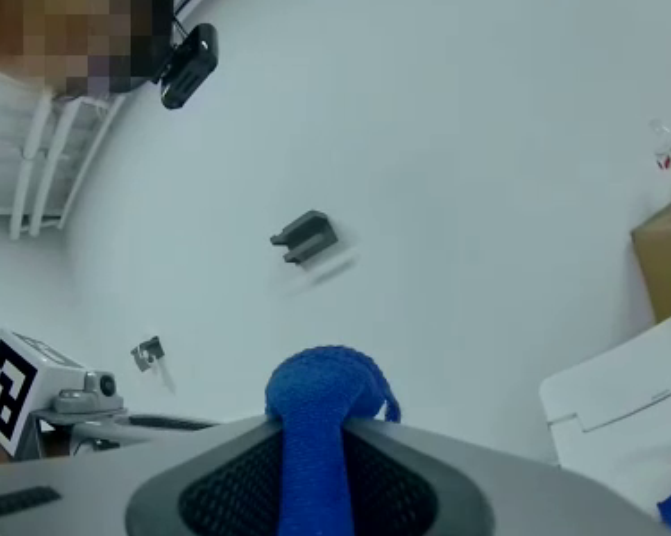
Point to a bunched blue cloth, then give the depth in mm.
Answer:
<319, 386>, 99 mm
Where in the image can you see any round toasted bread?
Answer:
No round toasted bread in view
